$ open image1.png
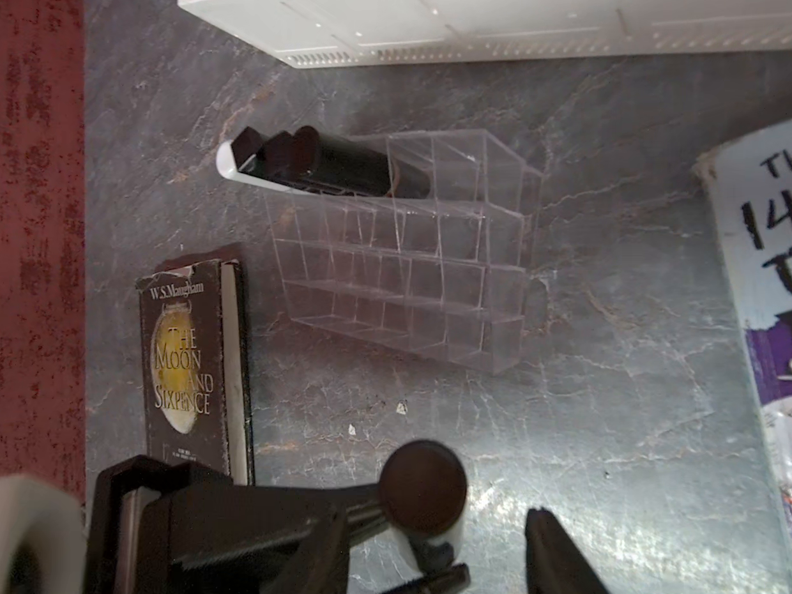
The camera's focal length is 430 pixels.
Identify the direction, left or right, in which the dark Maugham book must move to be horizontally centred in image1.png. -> right
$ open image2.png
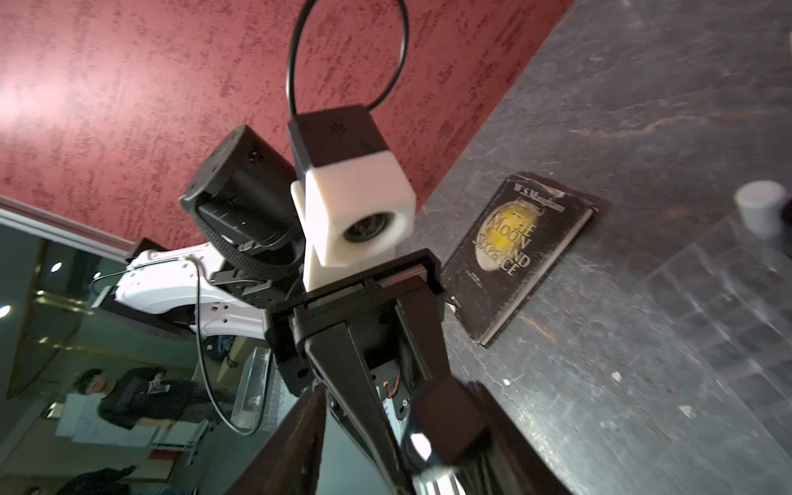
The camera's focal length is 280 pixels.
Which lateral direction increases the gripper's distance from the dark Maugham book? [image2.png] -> left
